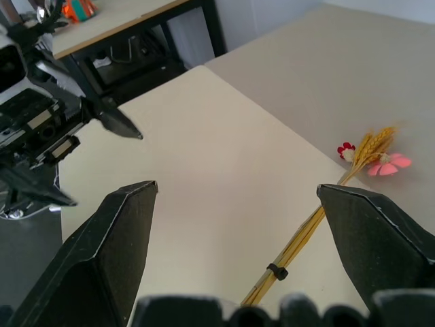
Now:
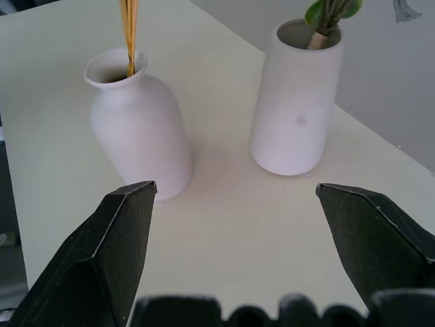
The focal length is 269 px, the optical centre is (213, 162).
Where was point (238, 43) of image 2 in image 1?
[310, 150]
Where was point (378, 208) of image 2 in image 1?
on the gripper
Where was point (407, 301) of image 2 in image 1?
on the gripper
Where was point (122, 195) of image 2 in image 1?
on the gripper
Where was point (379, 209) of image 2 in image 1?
on the gripper
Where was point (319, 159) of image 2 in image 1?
out of view
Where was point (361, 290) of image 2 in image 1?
on the gripper
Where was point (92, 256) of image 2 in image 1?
on the gripper
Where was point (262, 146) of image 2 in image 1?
out of view
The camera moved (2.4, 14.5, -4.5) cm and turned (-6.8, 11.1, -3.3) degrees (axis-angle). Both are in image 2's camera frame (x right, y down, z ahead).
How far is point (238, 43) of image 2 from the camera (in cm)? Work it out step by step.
Match in image 1: (310, 150)
Lens distortion: small
Without the rotation = (310, 150) rotated by (6.8, -11.1, 3.3) degrees = (256, 123)
Shift in y = 123 - 43 = 80 px
Pixels from centre = 123 - 162 = -39 px
Depth = (focal length × move down - pixels from centre × move ahead) / shift = (269 × 14.5 - (-39) × (-4.5)) / 80 = (3900.5 - 175.5) / 80 = 3725 / 80 = 46.6 cm
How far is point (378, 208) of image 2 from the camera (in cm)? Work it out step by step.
Match in image 1: it moves with the camera, so can't triangulate
Depth ≈ 7.0 cm
